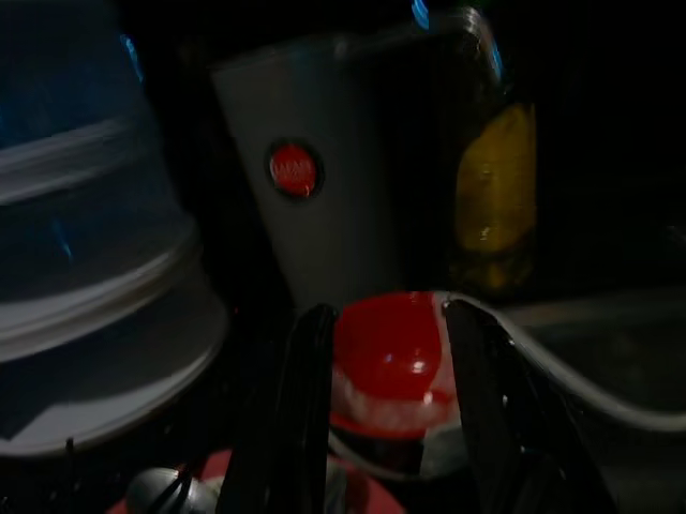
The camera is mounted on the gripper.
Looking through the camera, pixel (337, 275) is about 376 mm away.
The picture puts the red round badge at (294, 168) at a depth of 330 mm.
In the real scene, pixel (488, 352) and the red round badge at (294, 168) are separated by 270 mm, point to point.
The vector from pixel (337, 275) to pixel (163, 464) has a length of 193 mm.
